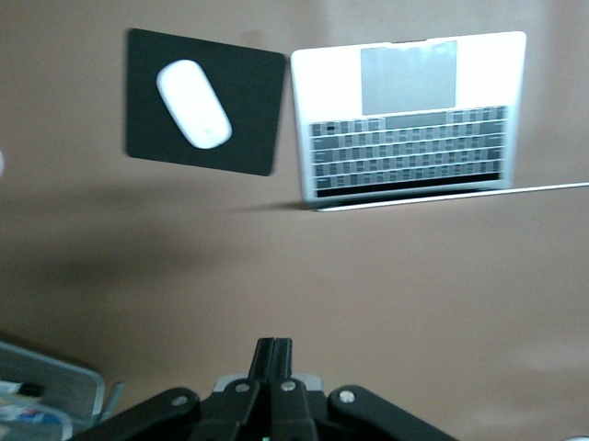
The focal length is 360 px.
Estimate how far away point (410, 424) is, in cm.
9.5
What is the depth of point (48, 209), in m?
0.50
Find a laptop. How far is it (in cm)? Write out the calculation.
Position in the image: (409, 119)
Opposite edges: (297, 130), (517, 112)
Span in pixels = sqrt((517 - 297)^2 + (130 - 112)^2) = 221 px
Real span ≈ 30.5 cm
Depth = focal length * real span / span in pixels = 360 * 30.5 / 221 = 49.7 cm
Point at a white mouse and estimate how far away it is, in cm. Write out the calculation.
Position in the image: (187, 92)
Opposite edges: (172, 64), (214, 146)
Span in pixels = sqrt((214 - 172)^2 + (146 - 64)^2) = 92 px
Real span ≈ 11.1 cm
Depth = focal length * real span / span in pixels = 360 * 11.1 / 92 = 43.4 cm
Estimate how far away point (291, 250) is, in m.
0.54
